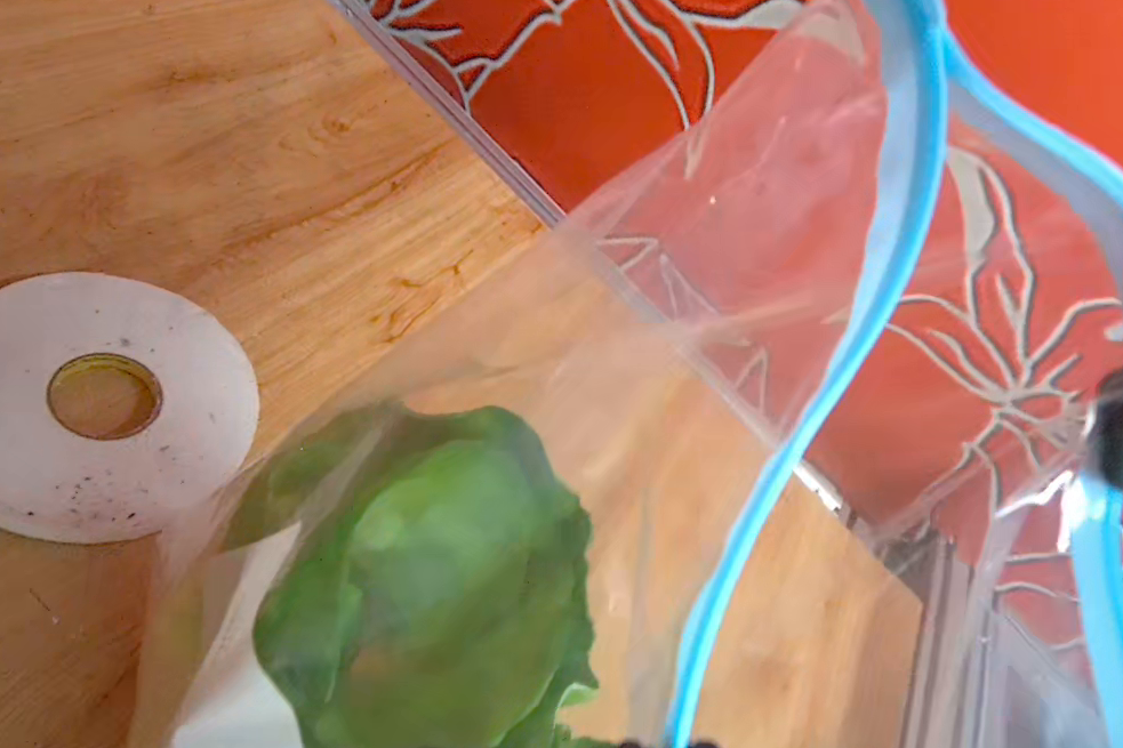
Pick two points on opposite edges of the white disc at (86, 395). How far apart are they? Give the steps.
Real span: about 12.2 cm
Edges: (69, 541), (102, 275)
Apparent span = sqrt((102 - 69)^2 + (541 - 275)^2) = 268 px
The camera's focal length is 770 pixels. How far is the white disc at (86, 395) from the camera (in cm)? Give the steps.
Depth = focal length * real span / apparent span = 770 * 12.2 / 268 = 35.1 cm
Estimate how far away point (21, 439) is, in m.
0.313
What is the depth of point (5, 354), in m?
0.326
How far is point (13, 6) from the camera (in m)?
0.422
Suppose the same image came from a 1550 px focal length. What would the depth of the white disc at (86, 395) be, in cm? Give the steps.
Depth = focal length * real span / apparent span = 1550 * 12.2 / 268 = 70.6 cm
